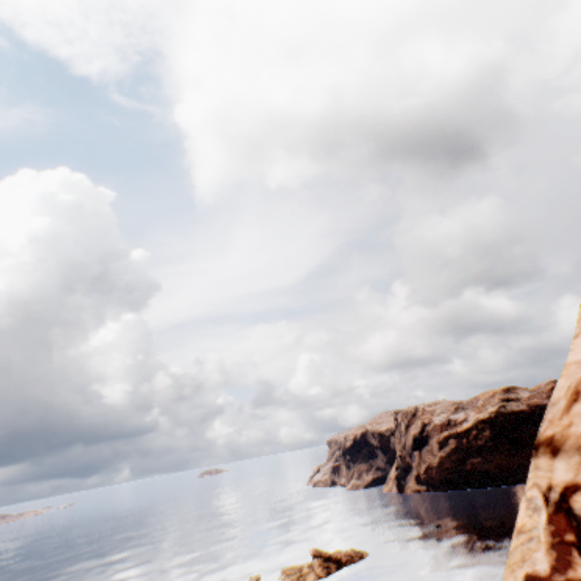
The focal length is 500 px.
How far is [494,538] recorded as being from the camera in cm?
5582

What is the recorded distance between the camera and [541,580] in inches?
1185

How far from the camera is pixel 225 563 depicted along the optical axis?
70152 millimetres

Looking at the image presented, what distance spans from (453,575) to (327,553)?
51.5 ft

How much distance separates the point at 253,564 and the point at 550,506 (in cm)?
4268

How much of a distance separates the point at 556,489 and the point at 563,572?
22.2 feet

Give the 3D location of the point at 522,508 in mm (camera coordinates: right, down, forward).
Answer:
(17551, 16206, 37682)

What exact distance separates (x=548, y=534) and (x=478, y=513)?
3981cm

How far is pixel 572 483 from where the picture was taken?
117ft

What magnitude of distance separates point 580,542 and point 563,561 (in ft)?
10.7

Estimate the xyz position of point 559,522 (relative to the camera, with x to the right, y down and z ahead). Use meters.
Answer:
(18.75, 15.90, 34.61)

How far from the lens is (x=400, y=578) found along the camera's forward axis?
49.0 m

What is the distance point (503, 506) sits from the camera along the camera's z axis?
69848 mm

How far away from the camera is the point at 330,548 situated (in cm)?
6617

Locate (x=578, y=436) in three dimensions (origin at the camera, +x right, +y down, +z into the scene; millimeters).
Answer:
(21385, 10661, 36439)

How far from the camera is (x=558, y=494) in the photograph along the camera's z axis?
118 feet

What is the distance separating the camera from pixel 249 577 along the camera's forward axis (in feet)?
199
